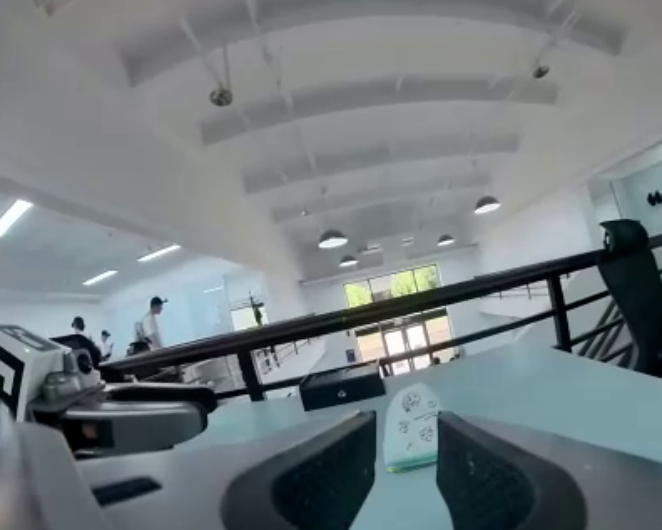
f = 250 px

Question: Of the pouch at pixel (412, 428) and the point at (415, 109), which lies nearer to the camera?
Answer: The pouch at pixel (412, 428), by the look of it.

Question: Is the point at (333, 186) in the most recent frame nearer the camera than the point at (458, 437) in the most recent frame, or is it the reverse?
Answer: I'd say the point at (458, 437) in the most recent frame.

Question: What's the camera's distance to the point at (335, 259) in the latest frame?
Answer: About 7.20 m.

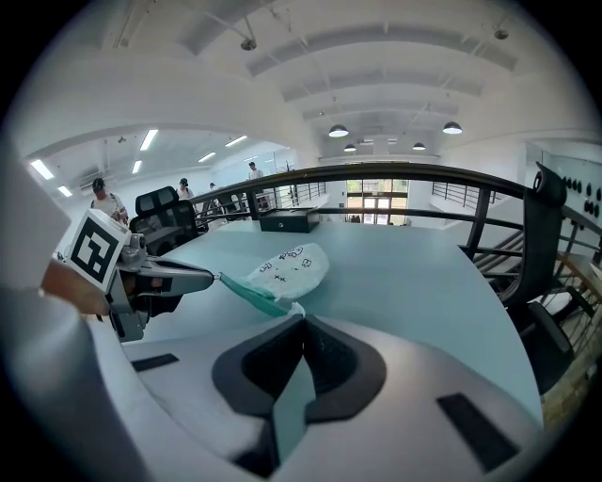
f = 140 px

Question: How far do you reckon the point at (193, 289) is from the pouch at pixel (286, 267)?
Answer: Just about 0.15 m.

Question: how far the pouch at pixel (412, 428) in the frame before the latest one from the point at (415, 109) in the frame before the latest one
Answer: Around 4.29 m.

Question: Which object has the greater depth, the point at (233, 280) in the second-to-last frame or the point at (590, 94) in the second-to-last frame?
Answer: It would be the point at (233, 280) in the second-to-last frame.

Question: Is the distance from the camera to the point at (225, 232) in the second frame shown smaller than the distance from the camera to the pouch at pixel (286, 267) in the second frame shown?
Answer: nope

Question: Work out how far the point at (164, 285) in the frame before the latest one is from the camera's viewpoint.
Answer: That's 5.56 m.

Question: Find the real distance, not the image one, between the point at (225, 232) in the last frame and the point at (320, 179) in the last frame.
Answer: Roughly 0.59 m.

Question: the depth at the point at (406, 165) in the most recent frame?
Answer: I'd say 0.51 m.

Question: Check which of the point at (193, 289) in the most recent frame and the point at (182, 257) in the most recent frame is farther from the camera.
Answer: That would be the point at (182, 257) in the most recent frame.

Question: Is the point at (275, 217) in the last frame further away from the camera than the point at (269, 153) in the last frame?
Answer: nope

